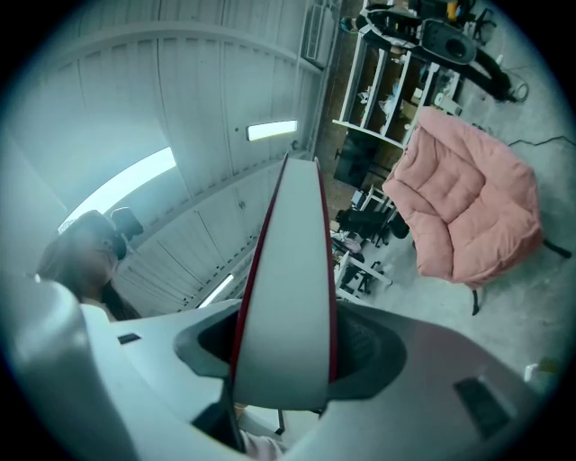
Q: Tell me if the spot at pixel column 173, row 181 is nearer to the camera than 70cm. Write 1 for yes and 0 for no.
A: 0
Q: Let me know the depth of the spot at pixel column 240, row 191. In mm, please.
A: 2381mm
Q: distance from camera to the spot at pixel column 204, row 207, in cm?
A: 186.5cm
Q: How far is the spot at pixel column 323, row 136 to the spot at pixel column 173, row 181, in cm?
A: 328.1cm
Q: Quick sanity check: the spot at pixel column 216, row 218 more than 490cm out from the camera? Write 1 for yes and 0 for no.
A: 0
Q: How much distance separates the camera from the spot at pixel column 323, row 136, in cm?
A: 289.6cm
